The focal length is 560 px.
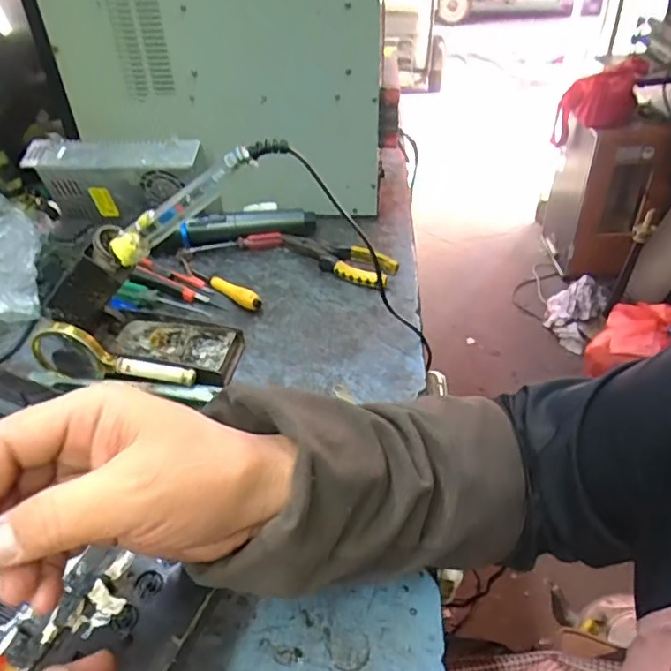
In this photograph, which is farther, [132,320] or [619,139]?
[619,139]

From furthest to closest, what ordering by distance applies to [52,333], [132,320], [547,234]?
[547,234], [132,320], [52,333]

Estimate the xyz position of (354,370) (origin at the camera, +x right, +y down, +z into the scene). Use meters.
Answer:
(0.018, 0.033, 0.534)

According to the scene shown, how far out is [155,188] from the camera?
696 mm

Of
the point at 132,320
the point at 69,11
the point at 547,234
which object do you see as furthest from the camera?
the point at 547,234

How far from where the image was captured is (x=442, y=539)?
33.5 cm

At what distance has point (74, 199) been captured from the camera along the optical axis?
71.8 centimetres

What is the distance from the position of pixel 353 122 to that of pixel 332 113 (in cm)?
3.8

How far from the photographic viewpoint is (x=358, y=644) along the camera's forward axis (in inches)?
13.67

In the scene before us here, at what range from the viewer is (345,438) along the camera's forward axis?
0.302 m

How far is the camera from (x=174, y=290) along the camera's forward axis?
2.083 feet

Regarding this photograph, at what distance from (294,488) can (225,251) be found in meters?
0.493

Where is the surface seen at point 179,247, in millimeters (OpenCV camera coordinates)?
(-193, -109, 699)

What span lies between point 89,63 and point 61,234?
0.211 meters

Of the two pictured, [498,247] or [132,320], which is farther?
[498,247]

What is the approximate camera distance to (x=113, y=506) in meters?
0.227

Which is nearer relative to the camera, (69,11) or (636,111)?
(69,11)

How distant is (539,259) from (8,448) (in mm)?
2249

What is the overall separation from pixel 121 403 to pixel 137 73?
57.7 centimetres

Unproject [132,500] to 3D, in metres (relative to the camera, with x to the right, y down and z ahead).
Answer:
(-0.083, 0.067, 0.230)

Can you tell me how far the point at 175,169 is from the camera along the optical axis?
667 mm

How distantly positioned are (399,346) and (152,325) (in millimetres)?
250

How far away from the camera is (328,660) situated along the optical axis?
340 mm
